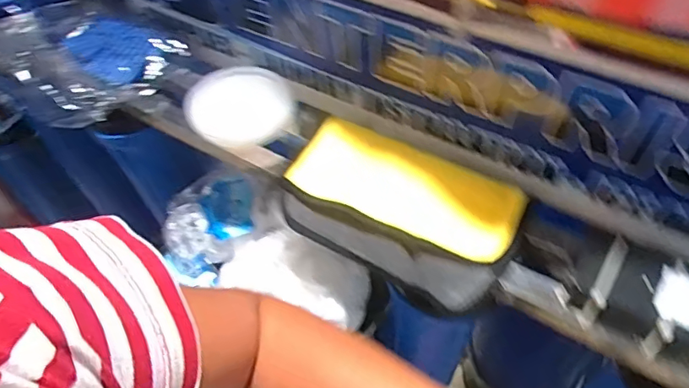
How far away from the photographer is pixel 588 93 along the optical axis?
40.0 cm

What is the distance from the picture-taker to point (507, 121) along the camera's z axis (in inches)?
18.33

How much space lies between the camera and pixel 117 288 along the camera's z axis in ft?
0.888

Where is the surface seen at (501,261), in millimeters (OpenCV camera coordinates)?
(137, 59, 446)

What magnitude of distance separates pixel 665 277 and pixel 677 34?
19.5 centimetres

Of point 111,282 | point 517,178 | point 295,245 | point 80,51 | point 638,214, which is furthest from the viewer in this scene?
point 80,51

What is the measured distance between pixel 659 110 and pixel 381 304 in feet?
1.217

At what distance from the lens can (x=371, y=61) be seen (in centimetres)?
51.7

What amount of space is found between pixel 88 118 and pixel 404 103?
0.372 metres

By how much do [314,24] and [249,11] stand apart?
90 millimetres

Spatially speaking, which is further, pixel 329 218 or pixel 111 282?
pixel 329 218

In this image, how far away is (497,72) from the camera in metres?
0.436

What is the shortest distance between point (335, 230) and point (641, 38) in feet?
0.975

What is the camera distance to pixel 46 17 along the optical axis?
660 mm

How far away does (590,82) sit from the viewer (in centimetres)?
39.2

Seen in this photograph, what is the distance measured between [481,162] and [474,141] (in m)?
0.023

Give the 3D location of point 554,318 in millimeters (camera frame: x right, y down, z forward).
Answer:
(178, 105, 432)

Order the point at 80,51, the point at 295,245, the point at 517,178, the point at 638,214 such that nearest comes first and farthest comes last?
the point at 638,214, the point at 517,178, the point at 295,245, the point at 80,51

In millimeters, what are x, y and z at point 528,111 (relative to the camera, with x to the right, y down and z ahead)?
(160, -72, 445)

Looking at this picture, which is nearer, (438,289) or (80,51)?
(438,289)

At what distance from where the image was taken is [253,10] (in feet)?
1.839

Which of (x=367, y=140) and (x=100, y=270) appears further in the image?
(x=367, y=140)

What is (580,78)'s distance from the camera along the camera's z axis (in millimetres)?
395
